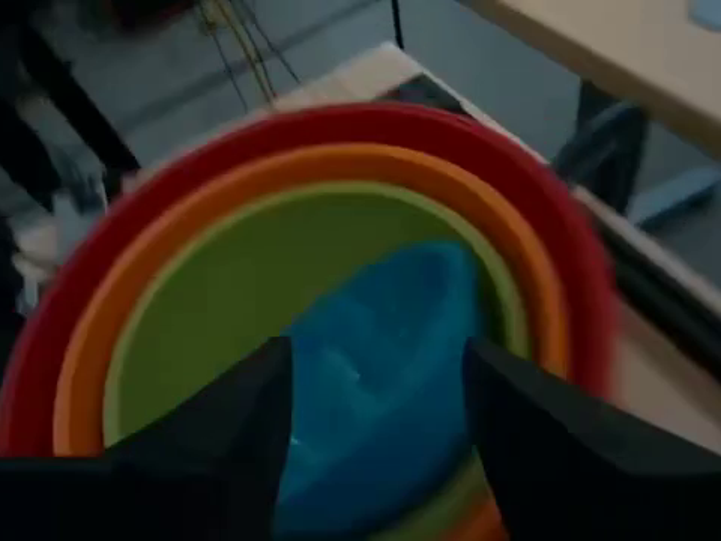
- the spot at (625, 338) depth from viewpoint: 271 millimetres
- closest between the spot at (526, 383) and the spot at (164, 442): the spot at (164, 442)
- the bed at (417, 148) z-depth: no bed in view
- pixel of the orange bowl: (343, 163)
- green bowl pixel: (223, 286)
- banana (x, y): no banana in this image
